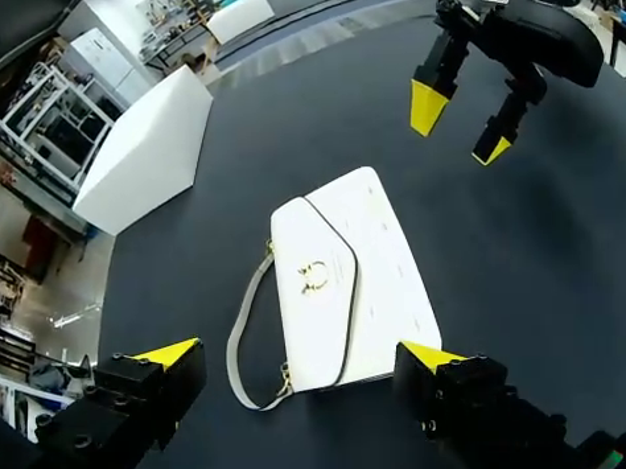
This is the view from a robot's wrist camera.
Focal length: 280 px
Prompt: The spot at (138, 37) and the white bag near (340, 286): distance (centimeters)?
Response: 609.9 cm

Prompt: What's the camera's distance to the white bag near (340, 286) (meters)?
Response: 0.238 m

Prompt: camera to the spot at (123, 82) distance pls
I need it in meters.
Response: 3.325 m

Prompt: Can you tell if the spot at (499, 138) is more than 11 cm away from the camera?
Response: Yep

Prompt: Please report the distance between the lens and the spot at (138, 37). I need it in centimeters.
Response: 356.9 cm

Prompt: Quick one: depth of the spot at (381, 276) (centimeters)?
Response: 22.9 cm

